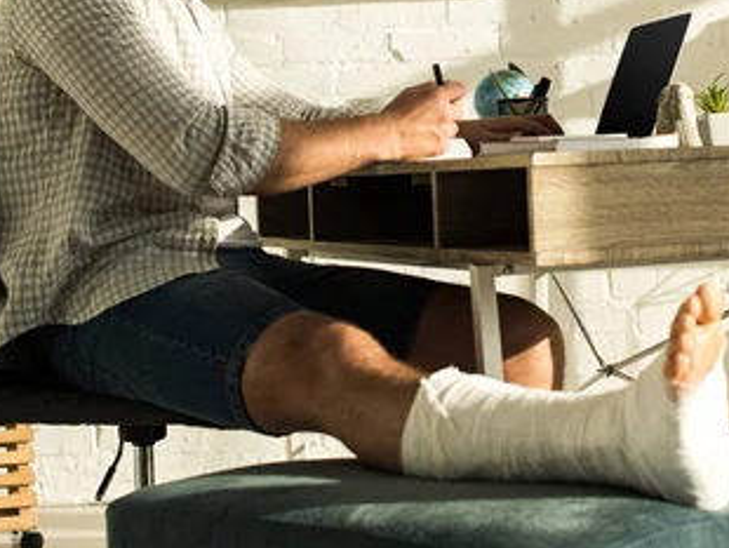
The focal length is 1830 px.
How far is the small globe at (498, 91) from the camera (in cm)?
312.5
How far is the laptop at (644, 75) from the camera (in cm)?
274.6
